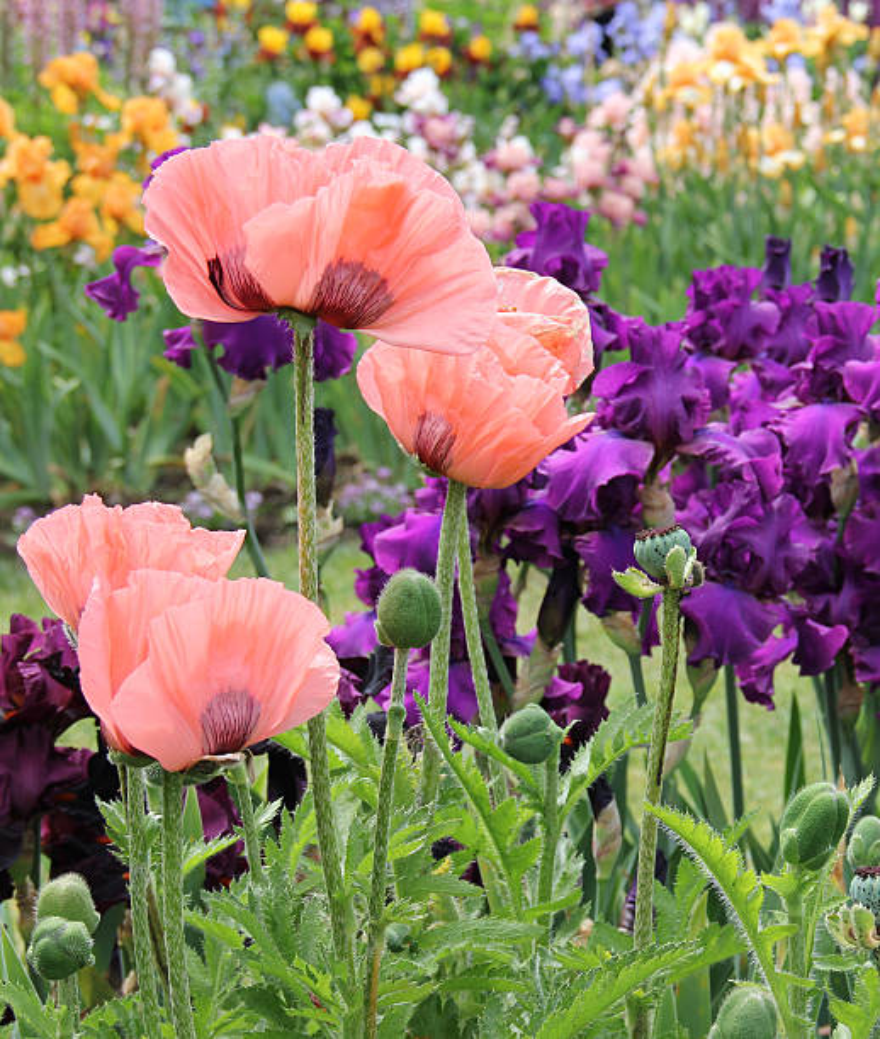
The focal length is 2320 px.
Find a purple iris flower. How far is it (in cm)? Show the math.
Pixel: (653, 391)
Edge pixels: (639, 328), (666, 455)
Apparent size = √((666 − 639)² + (455 − 328)²) = 130 px
True size ≈ 7.2 cm
Distance = focal length × true size ÷ apparent size = 2320 × 7.2 ÷ 130 = 128.5 cm
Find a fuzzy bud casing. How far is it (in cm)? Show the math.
Pixel: (812, 825)
Edge pixels: (795, 864), (831, 785)
Apparent size = √((831 − 795)² + (864 − 785)²) = 87 px
True size ≈ 3.0 cm
Distance = focal length × true size ÷ apparent size = 2320 × 3.0 ÷ 87 = 80.0 cm
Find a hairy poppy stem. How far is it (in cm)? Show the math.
Pixel: (311, 593)
Edge pixels: (296, 318), (352, 980)
Apparent size = √((352 − 296)² + (980 − 318)²) = 664 px
True size ≈ 23.0 cm
Distance = focal length × true size ÷ apparent size = 2320 × 23.0 ÷ 664 = 80.4 cm
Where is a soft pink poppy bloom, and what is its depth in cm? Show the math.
Pixel: (321, 241)
Edge pixels: (145, 201), (491, 279)
Apparent size = √((491 − 145)² + (279 − 201)²) = 355 px
True size ≈ 12.2 cm
Distance = focal length × true size ÷ apparent size = 2320 × 12.2 ÷ 355 = 79.7 cm
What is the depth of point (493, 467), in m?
0.891
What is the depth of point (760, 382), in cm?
150.1
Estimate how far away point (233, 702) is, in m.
0.748
